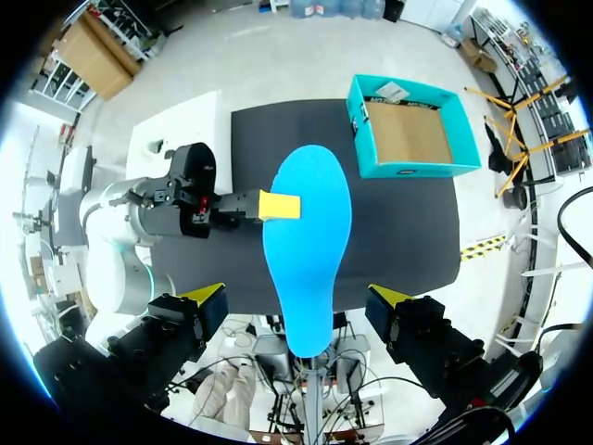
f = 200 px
measured depth of point (197, 369) = 1382 mm
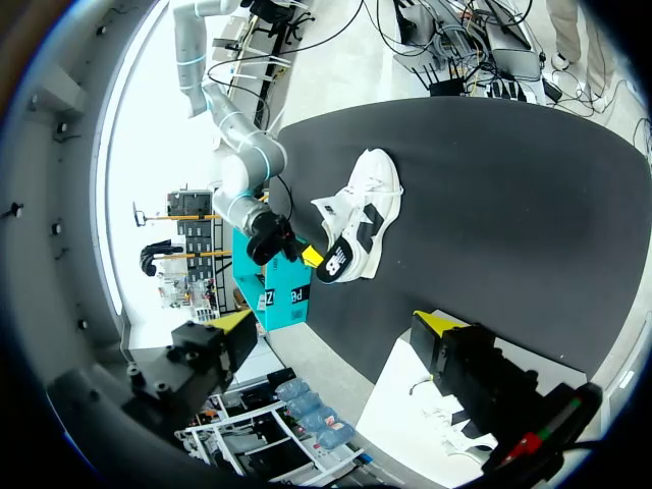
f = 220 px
measured depth of point (445, 344) = 67 mm
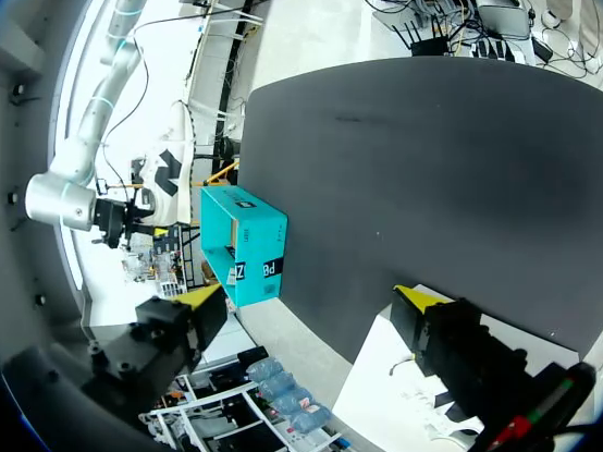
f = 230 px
measured depth of the teal shoebox at (243, 246) = 592 mm
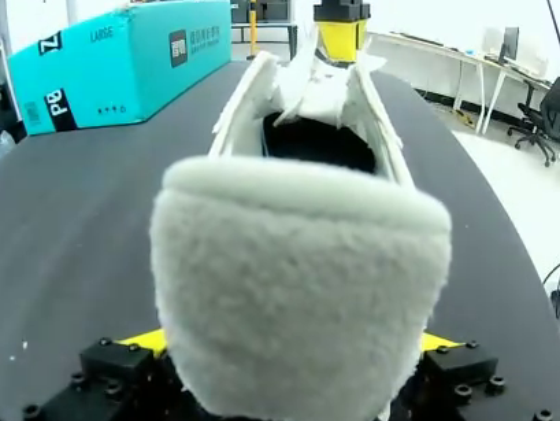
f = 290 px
measured depth of point (323, 270) = 48 mm
